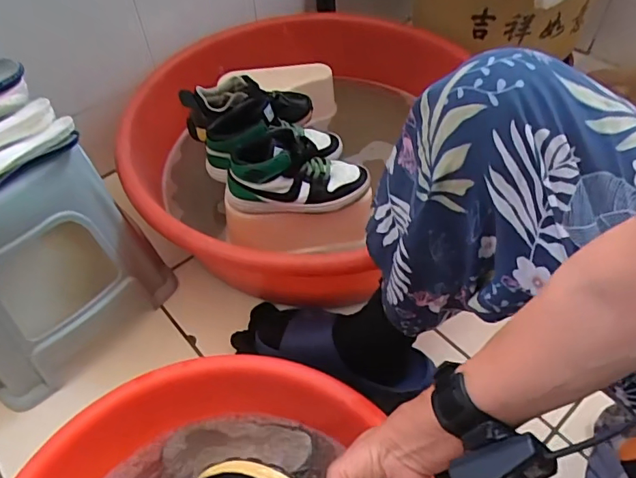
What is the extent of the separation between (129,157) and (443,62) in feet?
2.072

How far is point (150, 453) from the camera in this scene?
63.8cm

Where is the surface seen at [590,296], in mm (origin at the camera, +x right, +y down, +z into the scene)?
(164, 34, 304)

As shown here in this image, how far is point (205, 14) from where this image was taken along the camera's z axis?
1.171m

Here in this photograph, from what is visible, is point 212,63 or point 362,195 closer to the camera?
point 362,195

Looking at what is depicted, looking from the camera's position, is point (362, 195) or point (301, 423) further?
point (362, 195)

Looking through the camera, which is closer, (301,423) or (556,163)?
(556,163)

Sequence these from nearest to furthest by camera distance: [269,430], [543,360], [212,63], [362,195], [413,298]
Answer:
[543,360], [413,298], [269,430], [362,195], [212,63]

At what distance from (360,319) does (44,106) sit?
50.0cm

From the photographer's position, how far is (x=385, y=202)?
1.777 ft

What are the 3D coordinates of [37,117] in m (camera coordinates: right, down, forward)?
(-0.346, -0.149, 0.623)

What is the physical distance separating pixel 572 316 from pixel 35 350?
2.246ft

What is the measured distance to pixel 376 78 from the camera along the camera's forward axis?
1067 millimetres

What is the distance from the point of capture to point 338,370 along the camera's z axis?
72.8 centimetres

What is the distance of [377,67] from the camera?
3.420ft

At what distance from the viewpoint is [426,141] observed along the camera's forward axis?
44.3 cm

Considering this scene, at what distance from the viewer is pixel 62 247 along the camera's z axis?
86.3 cm

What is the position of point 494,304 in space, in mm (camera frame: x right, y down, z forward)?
(163, 60, 467)

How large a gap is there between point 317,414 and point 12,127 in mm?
512

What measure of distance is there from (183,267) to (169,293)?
0.062m

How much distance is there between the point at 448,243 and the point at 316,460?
1.109ft

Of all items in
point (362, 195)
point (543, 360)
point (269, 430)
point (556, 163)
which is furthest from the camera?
point (362, 195)

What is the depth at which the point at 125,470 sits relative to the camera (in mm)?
629
